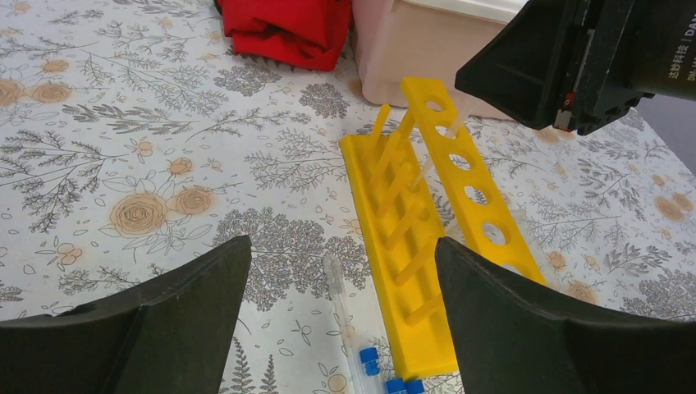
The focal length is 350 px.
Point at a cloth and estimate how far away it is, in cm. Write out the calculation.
Position in the image: (288, 30)
Edges: (226, 35), (346, 35)
Apparent size = 346 - 226 = 120 px
Real size: about 14.4 cm
Distance from the camera = focal length * real size / apparent size = 350 * 14.4 / 120 = 42.0 cm
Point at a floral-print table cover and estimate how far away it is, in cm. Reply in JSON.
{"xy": [170, 153], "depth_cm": 31.6}
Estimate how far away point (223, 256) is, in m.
0.119
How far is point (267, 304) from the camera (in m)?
0.262
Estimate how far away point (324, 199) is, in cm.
33.0
